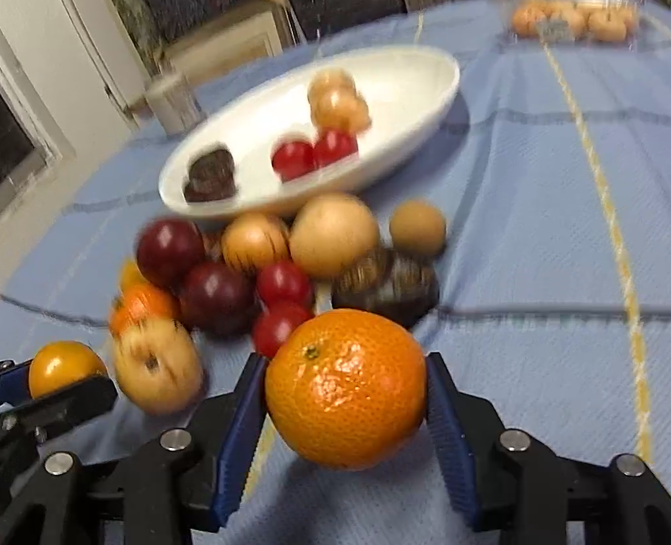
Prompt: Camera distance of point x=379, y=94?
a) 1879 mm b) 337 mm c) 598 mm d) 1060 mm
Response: b

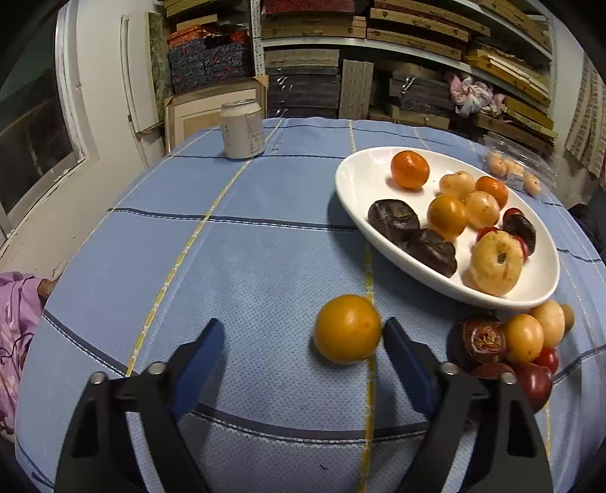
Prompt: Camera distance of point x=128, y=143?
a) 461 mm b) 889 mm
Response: b

